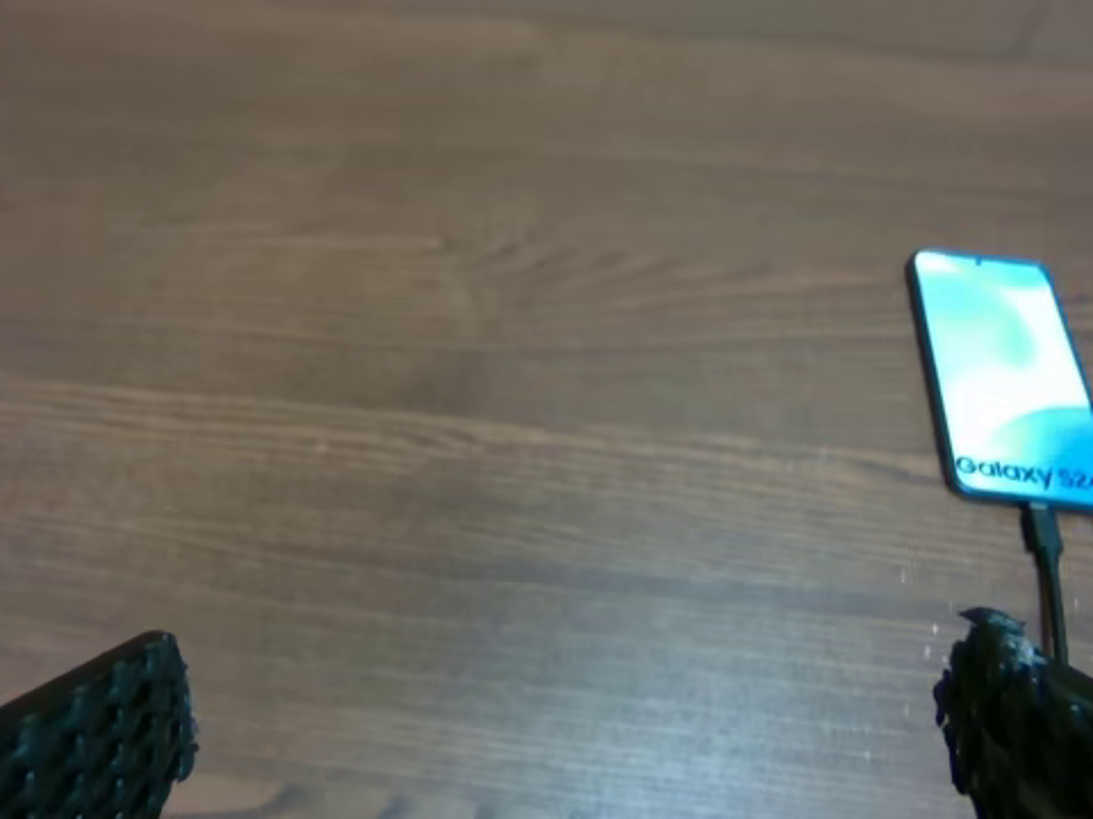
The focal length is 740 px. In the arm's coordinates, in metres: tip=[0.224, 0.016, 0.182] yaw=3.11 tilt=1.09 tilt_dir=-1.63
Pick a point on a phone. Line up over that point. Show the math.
Phone: pixel (1016, 422)
Spot straight below the gripper: below the image
Error right in the image ≈ 0.235 m
Error up in the image ≈ 0.174 m
Image right, in the arm's axes = (cos(yaw), sin(yaw)) = (cos(3.11), sin(3.11)) = (-1.000, 0.032)
Image up, in the arm's axes = (-sin(yaw), cos(yaw)) = (-0.032, -1.000)
Move = error right · image right + error up · image up = 0.235 · (-1.000, 0.032) + 0.174 · (-0.032, -1.000) = (-0.241, -0.166) m
Goal = tip + move = (0.224, 0.016) + (-0.241, -0.166) = (-0.017, -0.150) m
Distance to move = √((-0.241)² + (-0.166)²) = 0.293 m
Lined up before moving (within 0.02 m)? 0.293 ≥ 0.02, so no
